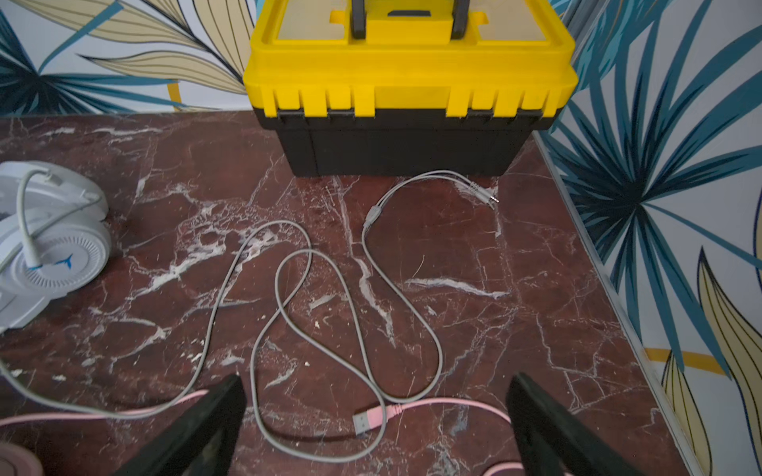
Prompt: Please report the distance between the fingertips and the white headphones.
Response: 15.5 inches

